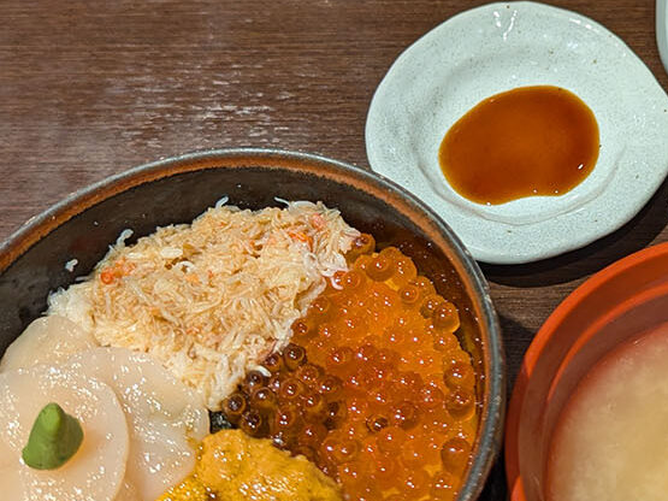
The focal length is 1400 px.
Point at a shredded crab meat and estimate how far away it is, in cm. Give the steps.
Location: (212, 290)
Opposite edges: (52, 312), (355, 236)
Size in pixels = √((355 − 52)² + (312 − 236)²) = 312 px
True size ≈ 7.8 cm
Distance = focal length × true size / size in pixels = 1400 × 7.8 / 312 = 35.0 cm
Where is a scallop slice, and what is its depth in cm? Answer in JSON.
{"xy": [28, 494], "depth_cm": 30.9}
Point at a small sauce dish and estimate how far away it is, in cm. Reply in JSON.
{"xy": [504, 69], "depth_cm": 41.9}
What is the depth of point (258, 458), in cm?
31.9
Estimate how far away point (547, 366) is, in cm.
31.7
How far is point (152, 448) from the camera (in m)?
0.322
